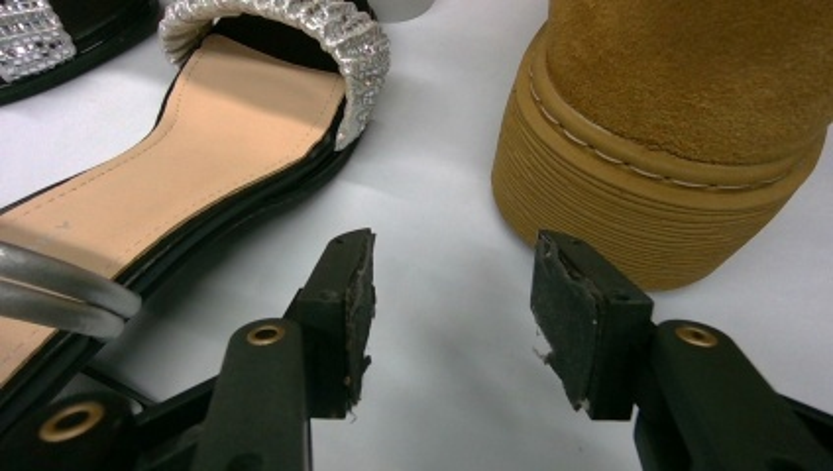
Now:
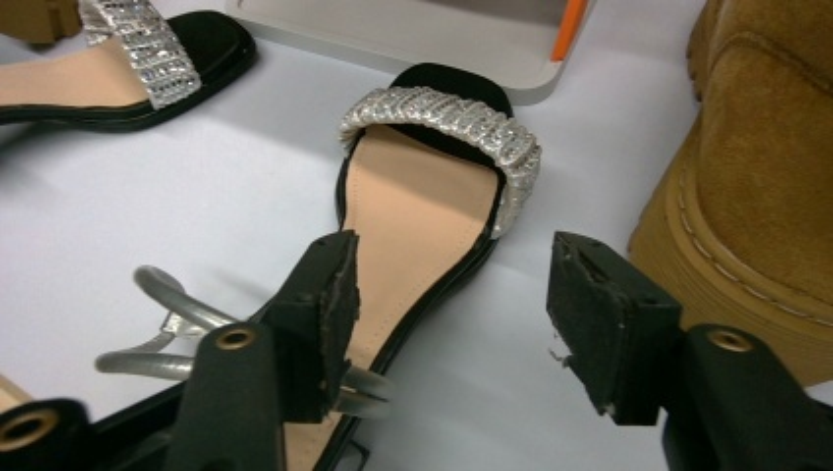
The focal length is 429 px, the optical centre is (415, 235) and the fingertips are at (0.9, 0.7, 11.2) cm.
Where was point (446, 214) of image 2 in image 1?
[281, 123]
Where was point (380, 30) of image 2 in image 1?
out of view
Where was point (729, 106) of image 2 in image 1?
out of view
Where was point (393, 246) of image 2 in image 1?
[206, 155]
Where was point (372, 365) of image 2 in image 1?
[119, 275]
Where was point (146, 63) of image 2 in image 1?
out of view
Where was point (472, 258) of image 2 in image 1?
[305, 167]
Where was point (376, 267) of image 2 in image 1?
[173, 175]
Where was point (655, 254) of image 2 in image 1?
[508, 139]
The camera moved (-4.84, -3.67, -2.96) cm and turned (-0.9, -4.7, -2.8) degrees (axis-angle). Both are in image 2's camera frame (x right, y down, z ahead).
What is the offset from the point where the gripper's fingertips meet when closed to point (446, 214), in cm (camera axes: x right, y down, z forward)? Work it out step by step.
Same point in image 1: (281, 123)
Lens distortion: small
Without the rotation = (281, 123) rotated by (0.9, 4.7, 2.8) degrees = (324, 113)
Shift in x = 324 - 446 = -122 px
Pixels from centre = 324 - 415 = -91 px
Depth = (focal length * move right - pixels from centre * move ahead) / shift = (429 * (-4.84) - (-91) * (-2.96)) / (-122) = (-2076.36 - 269.36) / (-122) = -2345.72 / (-122) = 19.2 cm
Right of the camera = (x - centre x) * depth / focal length = (446 - 415) * 19.2 / 429 = 1.4 cm
Down from the camera = (y - centre y) * depth / focal length = (214 - 235) * 19.2 / 429 = -0.9 cm
Offset = (right, down, depth) - fingertips = (1.4, -0.9, 19.2) - (0.9, 0.7, 11.2) = (0.5, -1.6, 8.0) cm
Would the fingertips close on that exact spot? no
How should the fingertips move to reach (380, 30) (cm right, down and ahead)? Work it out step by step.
Same point in image 1: out of view, so can't triangulate
Depth by eye ~ 27.6 cm
Right of the camera = (x - centre x) * depth / focal length = (380 - 415) * 27.6 / 429 = -2.3 cm
Down from the camera = (y - centre y) * depth / focal length = (30 - 235) * 27.6 / 429 = -13.2 cm
Offset = (right, down, depth) - fingertips = (-2.3, -13.2, 27.6) - (0.9, 0.7, 11.2) = (-3.2, -13.9, 16.4) cm
Would the fingertips close on that exact spot? no
